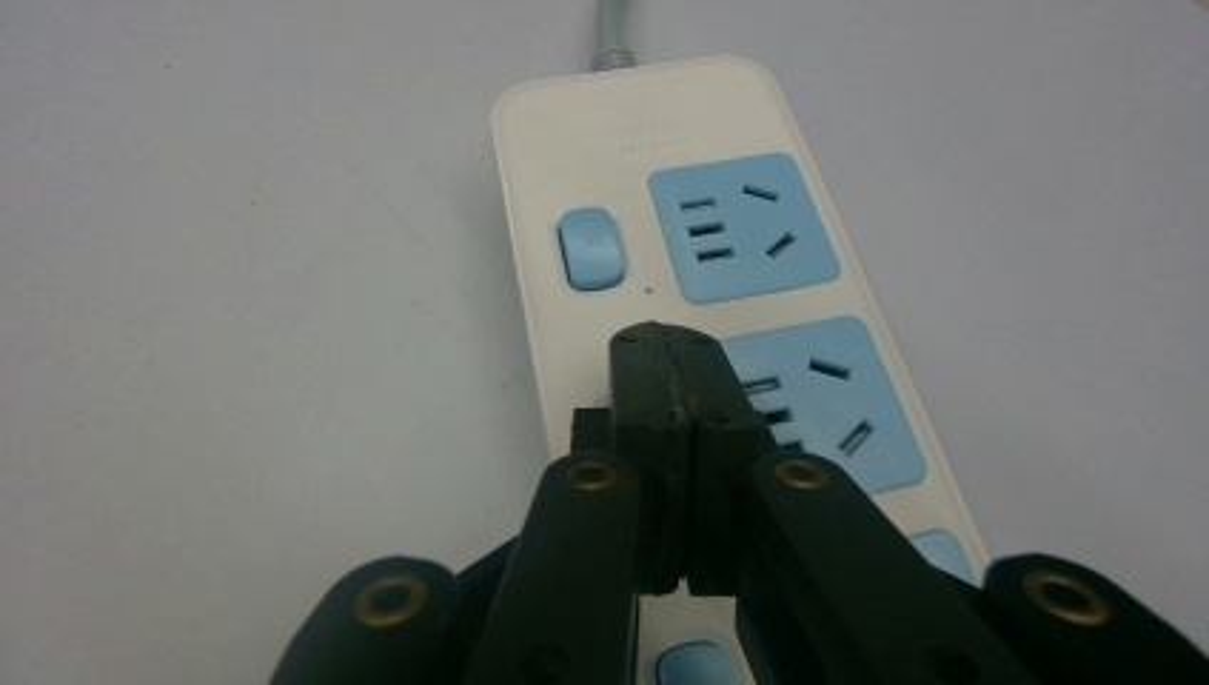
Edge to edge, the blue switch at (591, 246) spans 12 millimetres.
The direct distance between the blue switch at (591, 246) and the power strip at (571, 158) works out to 25 millimetres.
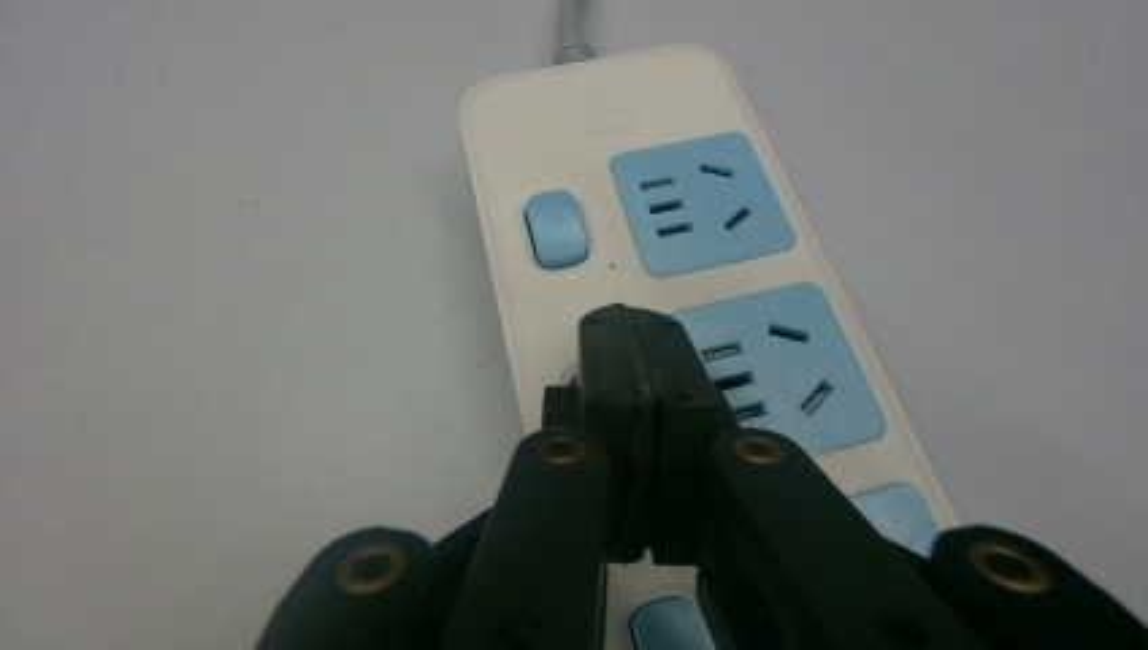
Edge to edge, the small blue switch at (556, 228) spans 12 millimetres.
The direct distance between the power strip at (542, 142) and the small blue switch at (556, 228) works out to 26 millimetres.
